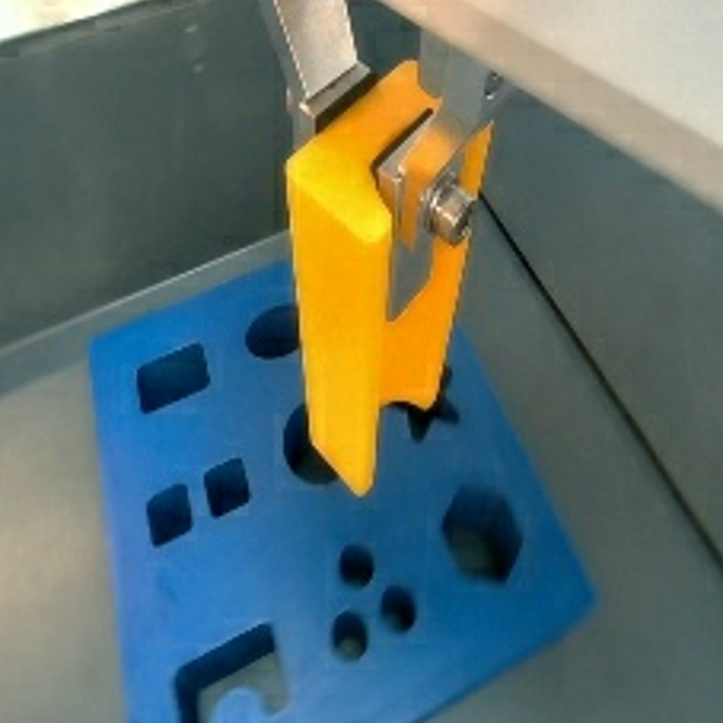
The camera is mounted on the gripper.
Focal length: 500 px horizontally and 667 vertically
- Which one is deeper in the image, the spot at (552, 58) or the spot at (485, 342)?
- My answer is the spot at (485, 342).
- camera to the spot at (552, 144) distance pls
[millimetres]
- The camera is 386 mm from the spot at (552, 144).
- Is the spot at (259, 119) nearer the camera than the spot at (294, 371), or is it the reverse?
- The spot at (294, 371) is nearer.
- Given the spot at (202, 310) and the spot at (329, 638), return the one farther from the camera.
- It's the spot at (202, 310).
